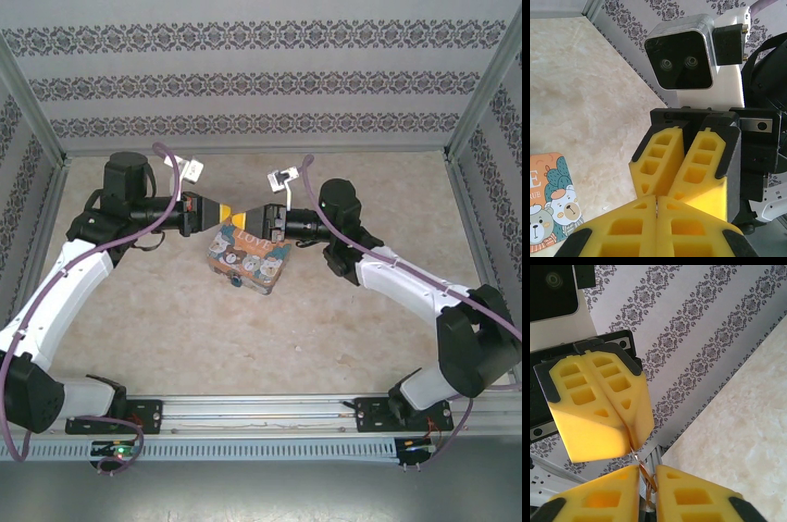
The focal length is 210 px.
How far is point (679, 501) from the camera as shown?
72mm

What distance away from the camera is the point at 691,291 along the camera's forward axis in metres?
0.613

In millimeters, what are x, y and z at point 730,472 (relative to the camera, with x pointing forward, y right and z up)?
(444, 151, -165)

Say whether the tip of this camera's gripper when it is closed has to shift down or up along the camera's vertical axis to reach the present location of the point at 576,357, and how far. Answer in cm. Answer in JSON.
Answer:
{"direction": "up", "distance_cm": 5.7}

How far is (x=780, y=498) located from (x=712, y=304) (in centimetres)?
52.3

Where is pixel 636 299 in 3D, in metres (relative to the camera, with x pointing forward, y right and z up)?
(0.599, -0.062, 0.268)

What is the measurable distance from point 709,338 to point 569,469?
2.195 feet

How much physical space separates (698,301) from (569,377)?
0.605 meters

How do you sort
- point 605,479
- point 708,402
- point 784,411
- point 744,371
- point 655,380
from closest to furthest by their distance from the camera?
point 605,479 → point 784,411 → point 744,371 → point 655,380 → point 708,402

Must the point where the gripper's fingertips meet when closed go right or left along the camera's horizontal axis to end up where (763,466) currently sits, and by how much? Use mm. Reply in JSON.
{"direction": "right", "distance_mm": 197}

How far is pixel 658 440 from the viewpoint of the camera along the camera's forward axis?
2.511 ft

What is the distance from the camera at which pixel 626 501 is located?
62mm

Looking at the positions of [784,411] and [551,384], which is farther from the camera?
[784,411]

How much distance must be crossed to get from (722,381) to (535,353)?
2.176ft

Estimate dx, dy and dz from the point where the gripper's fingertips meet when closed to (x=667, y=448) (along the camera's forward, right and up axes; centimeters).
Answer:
(68.8, 3.9, -16.7)

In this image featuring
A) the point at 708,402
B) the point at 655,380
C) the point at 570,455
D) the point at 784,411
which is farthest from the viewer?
the point at 708,402

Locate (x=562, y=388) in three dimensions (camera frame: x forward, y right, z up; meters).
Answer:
(0.099, -0.046, 0.002)

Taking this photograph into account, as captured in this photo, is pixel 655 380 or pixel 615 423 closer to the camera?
pixel 615 423

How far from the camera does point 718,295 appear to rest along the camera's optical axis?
2.063 ft

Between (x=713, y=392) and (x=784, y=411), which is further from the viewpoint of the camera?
(x=713, y=392)

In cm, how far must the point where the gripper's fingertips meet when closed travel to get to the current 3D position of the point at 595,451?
2.6

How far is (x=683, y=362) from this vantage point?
2.240ft

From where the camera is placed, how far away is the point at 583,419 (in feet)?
0.286

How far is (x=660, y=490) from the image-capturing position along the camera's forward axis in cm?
6.9

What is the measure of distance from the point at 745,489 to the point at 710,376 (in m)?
0.394

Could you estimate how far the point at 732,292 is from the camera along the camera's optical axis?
24.85 inches

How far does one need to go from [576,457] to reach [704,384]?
65.0 centimetres
